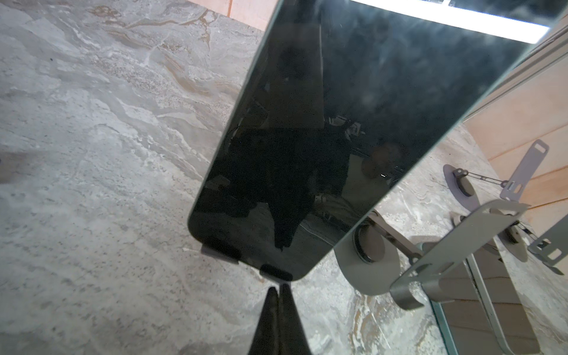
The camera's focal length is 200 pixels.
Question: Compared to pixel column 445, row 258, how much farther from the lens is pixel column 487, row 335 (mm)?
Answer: 66 millimeters

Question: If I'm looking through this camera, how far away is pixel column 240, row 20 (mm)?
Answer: 290 millimeters

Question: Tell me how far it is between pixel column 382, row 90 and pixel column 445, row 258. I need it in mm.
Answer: 135 millimeters

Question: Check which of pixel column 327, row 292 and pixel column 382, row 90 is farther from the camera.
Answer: pixel column 327, row 292

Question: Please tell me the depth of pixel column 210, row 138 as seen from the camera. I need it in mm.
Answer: 174 millimeters

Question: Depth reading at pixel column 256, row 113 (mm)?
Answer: 72 millimeters

